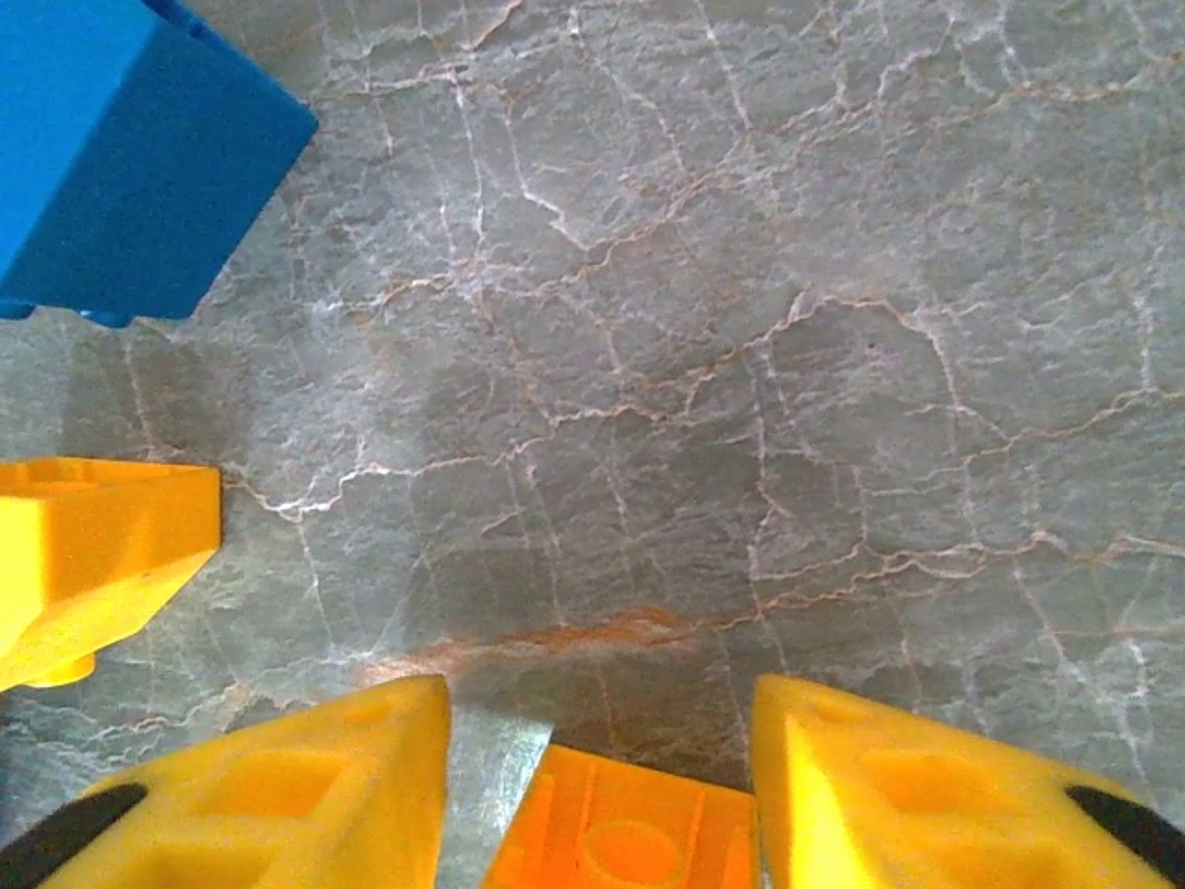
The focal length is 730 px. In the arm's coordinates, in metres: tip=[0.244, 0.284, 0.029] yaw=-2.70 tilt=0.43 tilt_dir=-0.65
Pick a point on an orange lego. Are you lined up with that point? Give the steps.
Orange lego: at (639, 839)
Going straight down, the gripper lands at: (621, 671)
Gap right in the image ≈ 0.006 m
Gap up in the image ≈ -0.014 m
Image right, in the arm's axes = (cos(yaw), sin(yaw)) = (cos(-2.70), sin(-2.70)) = (-0.904, -0.427)
Image up, in the arm's axes = (-sin(yaw), cos(yaw)) = (0.427, -0.904)
Move = gap right * image right + gap up * image up = 0.006 * (-0.904, -0.427) + (-0.014) * (0.427, -0.904) = (-0.011, 0.010) m
New position = tip + move = (0.244, 0.284) + (-0.011, 0.010) = (0.233, 0.294) m
Length of the move = sqrt((-0.011)^2 + 0.010^2) = 0.015 m
Lined up (within 0.02 m)? 0.015 < 0.02, so yes
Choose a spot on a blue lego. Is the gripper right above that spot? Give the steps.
Blue lego: at (119, 156)
Going straight down, the gripper lands at: (621, 671)
Gap right in the image ≈ -0.054 m
Gap up in the image ≈ 0.068 m
Image right, in the arm's axes = (cos(yaw), sin(yaw)) = (cos(-2.70), sin(-2.70)) = (-0.904, -0.427)
Image up, in the arm's axes = (-sin(yaw), cos(yaw)) = (0.427, -0.904)
Move = gap right * image right + gap up * image up = -0.054 * (-0.904, -0.427) + 0.068 * (0.427, -0.904) = (0.078, -0.038) m
New position = tip + move = (0.244, 0.284) + (0.078, -0.038) = (0.322, 0.246) m
Length of the move = sqrt(0.078^2 + (-0.038)^2) = 0.087 m
Lined up (within 0.02 m)? 0.087 >= 0.02, so no
